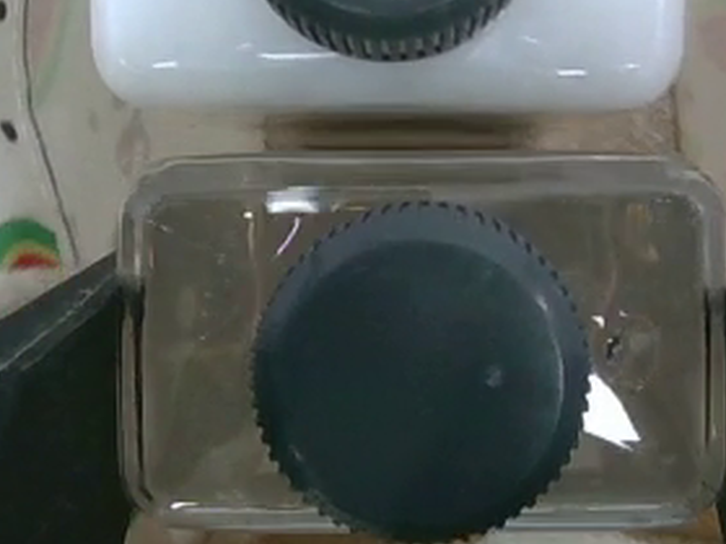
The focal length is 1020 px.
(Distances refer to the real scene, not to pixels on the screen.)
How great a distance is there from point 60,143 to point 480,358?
0.096 m

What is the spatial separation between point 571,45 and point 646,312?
0.034 m

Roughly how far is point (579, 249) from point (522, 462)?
0.031 meters

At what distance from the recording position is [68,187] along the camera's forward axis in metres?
0.171

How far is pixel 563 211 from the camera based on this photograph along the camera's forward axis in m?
0.123

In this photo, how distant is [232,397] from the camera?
0.125 metres

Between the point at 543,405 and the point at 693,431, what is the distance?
2.9cm

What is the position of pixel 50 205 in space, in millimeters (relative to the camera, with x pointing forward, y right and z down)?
(166, -49, -11)

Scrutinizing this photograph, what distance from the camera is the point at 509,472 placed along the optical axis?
10.4 cm

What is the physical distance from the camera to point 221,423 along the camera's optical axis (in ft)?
0.411

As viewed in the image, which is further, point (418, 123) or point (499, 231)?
point (418, 123)

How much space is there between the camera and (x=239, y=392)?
0.125m

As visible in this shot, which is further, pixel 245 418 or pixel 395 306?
pixel 245 418

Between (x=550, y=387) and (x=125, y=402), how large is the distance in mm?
53

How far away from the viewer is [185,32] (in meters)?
0.122

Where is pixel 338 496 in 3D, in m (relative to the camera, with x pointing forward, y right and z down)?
(0.105, -0.002, 0.022)

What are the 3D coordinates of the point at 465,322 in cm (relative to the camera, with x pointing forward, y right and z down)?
(10.3, 1.0, 0.5)

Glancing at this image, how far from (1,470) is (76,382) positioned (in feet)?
0.065

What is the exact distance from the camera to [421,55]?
114 millimetres

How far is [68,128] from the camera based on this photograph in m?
0.173
